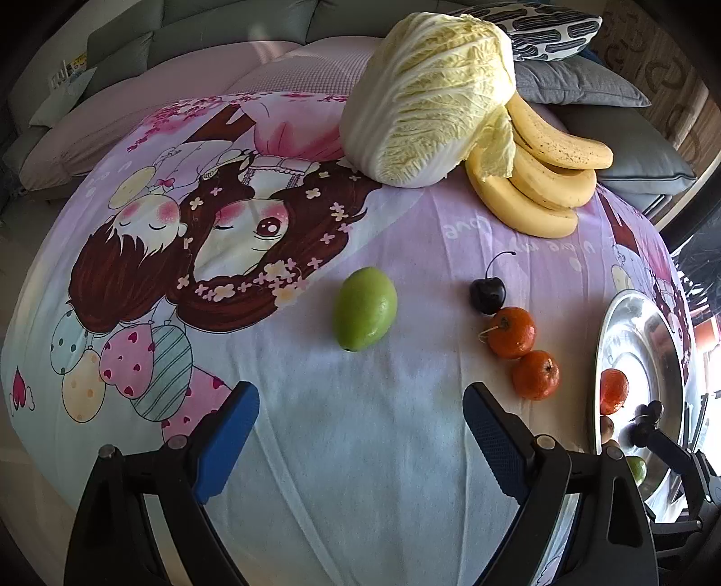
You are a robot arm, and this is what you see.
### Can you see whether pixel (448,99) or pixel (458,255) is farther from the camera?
pixel (458,255)

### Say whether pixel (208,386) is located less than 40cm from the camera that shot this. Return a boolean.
True

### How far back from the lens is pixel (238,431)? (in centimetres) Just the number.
8.9

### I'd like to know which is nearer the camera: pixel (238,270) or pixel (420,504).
pixel (420,504)

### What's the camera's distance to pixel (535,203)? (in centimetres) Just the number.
21.5

